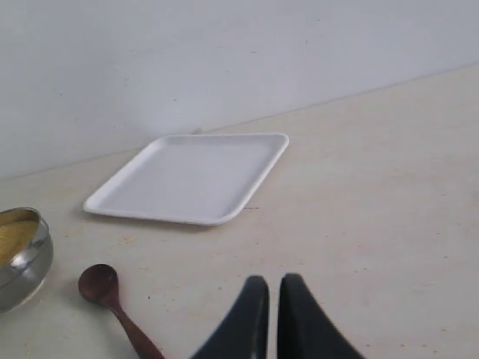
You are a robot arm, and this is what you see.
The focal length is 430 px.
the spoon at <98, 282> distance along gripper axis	29cm
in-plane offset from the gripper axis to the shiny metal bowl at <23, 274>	Left: 26cm; down: 17cm
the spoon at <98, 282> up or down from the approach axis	Down
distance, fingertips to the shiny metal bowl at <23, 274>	42cm
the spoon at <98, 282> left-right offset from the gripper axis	Left: 18cm
